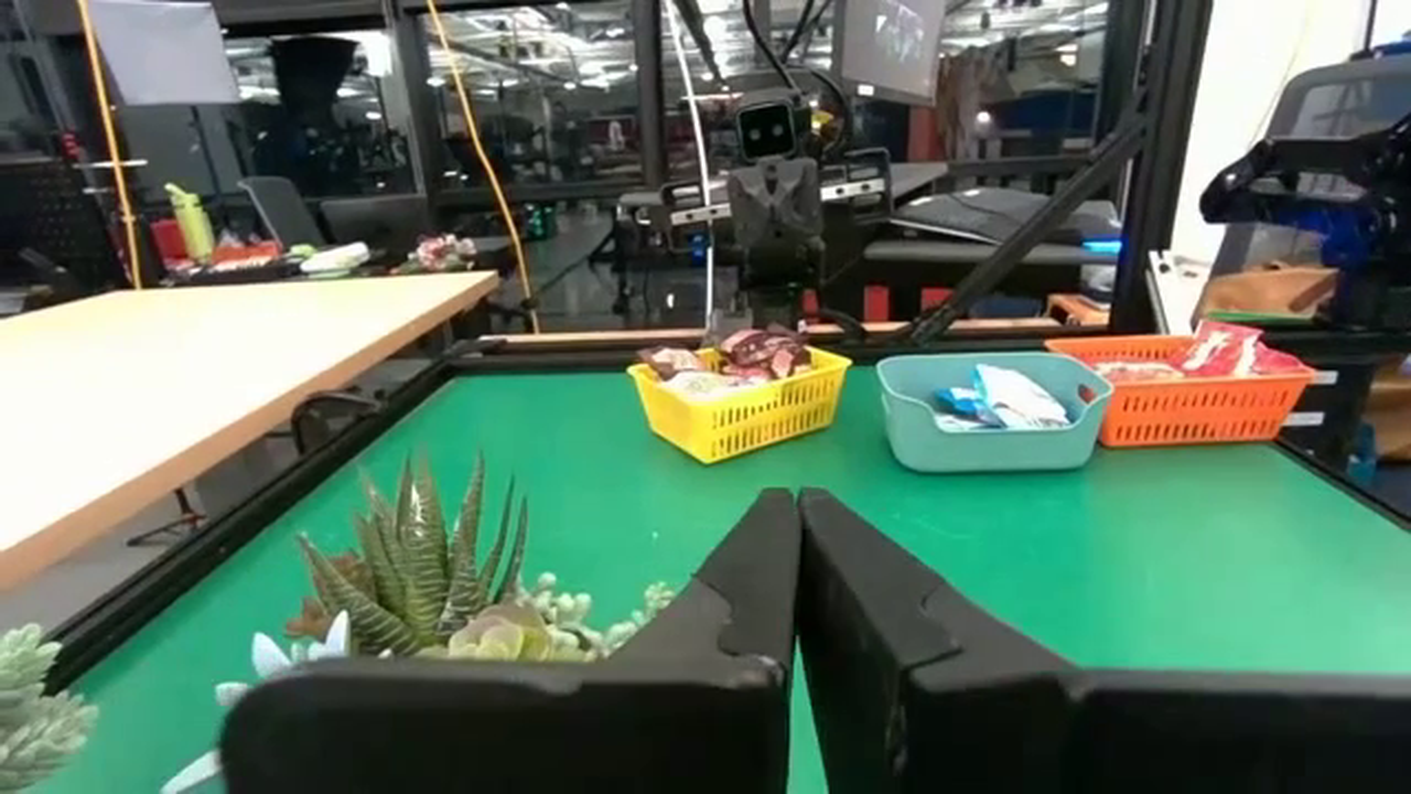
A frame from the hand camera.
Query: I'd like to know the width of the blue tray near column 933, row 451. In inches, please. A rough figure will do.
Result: 6 inches
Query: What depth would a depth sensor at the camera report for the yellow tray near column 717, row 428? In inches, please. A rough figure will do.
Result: 21 inches
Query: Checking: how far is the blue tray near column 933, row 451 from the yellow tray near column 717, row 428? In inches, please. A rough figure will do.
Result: 6 inches
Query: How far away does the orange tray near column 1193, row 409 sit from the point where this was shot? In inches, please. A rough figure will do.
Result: 20 inches
